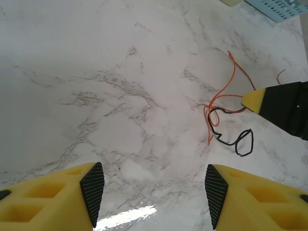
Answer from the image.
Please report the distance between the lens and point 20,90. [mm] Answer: Somewhere near 151 mm.
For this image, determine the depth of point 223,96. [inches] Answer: Point 223,96 sits about 12.1 in away.
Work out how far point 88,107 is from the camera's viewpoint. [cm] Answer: About 18.0 cm.
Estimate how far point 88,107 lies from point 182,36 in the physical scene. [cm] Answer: I'd say 17.5 cm.
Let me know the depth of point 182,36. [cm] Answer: The depth is 27.1 cm.
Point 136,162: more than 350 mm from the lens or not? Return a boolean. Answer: false
